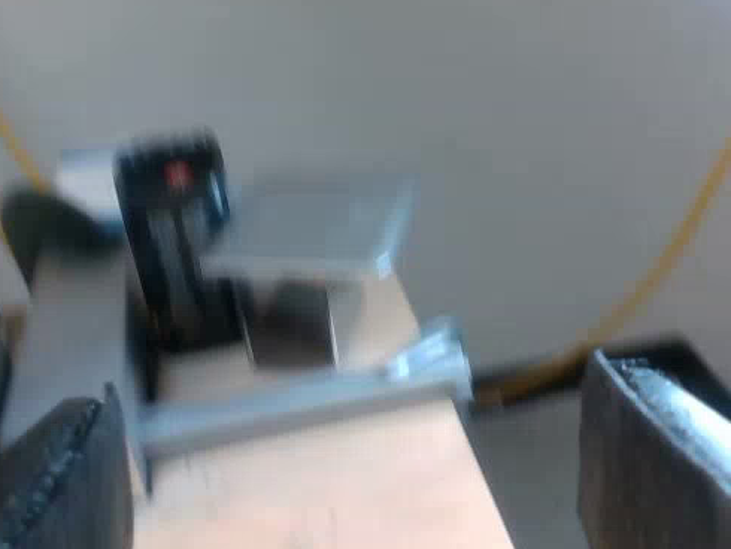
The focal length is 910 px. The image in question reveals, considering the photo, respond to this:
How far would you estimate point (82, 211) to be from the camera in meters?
0.81

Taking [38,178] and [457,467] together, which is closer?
[457,467]

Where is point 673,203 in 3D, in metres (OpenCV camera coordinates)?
(0.423, -0.098, 1.273)

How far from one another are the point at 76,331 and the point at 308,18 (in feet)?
1.55

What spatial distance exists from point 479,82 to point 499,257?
0.868ft

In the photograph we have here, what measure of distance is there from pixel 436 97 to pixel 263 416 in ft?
1.83

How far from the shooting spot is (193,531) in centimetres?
60.5

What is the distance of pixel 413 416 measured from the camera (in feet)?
2.22

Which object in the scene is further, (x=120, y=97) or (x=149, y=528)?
(x=120, y=97)

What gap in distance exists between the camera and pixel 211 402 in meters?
0.68

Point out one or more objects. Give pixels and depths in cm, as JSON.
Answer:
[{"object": "table", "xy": [342, 528], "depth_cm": 59.1}]

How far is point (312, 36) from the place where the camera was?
1.00 meters

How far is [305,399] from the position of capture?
0.67 m

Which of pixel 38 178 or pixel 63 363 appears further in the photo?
pixel 38 178

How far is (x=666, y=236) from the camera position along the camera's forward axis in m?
1.30

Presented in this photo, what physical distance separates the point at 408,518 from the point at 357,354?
174mm

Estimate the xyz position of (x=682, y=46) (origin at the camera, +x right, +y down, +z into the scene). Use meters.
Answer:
(0.390, -0.281, 1.140)

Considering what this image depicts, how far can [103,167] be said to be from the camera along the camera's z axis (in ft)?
2.95
